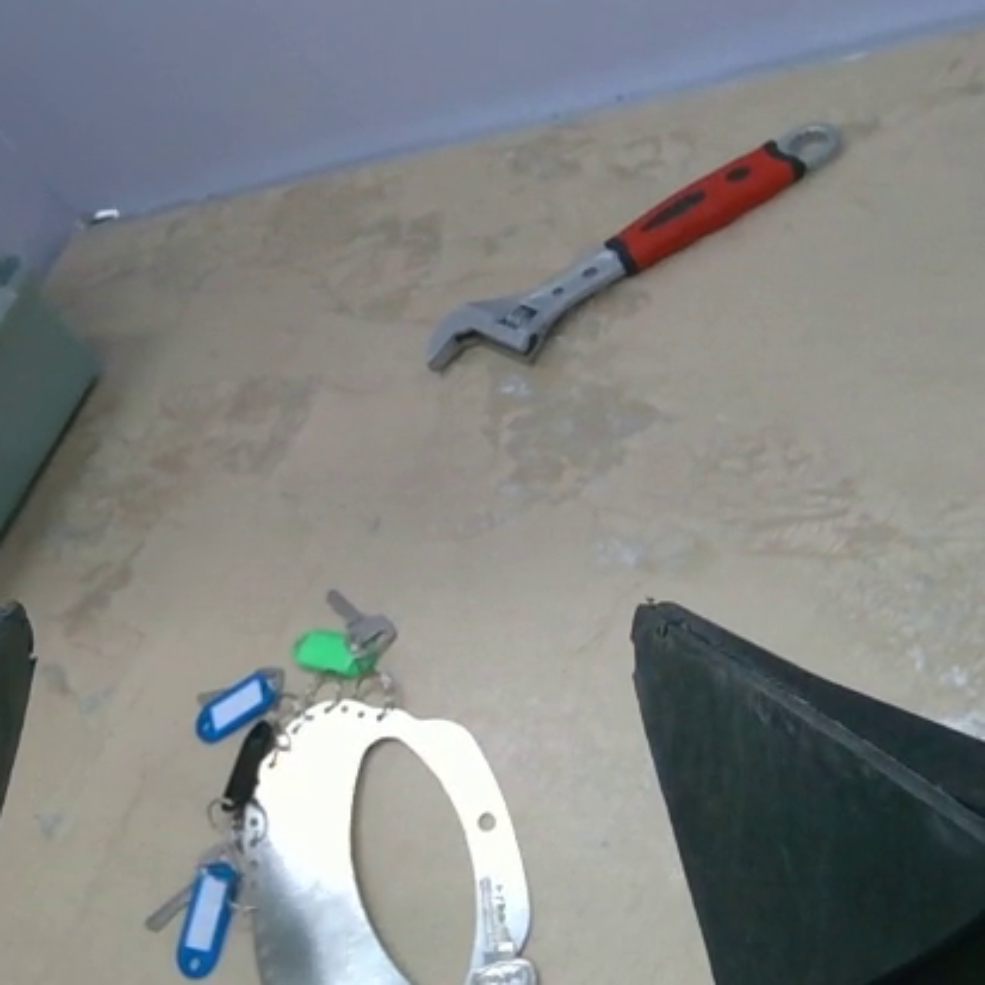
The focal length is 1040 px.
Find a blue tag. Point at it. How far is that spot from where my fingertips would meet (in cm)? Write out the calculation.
Where the fingertips would meet: at (332, 610), depth ≈ 14.8 cm
Blue tag: at (239, 704), depth ≈ 52.6 cm
Forward = object depth − fingertip depth = 52.6 − 14.8 = 37.8 cm
Right of the fingertips ≈ -5.2 cm
Down from the fingertips ≈ 11.5 cm
Straight-line distance = √(forward² + right² + down²) = √(37.8² + (-5.2)² + 11.5²) = 39.9 cm
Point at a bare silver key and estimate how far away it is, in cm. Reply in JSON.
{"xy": [373, 633], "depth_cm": 51.6}
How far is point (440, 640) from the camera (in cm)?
49.4
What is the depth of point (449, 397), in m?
0.597
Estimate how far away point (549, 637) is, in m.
0.467
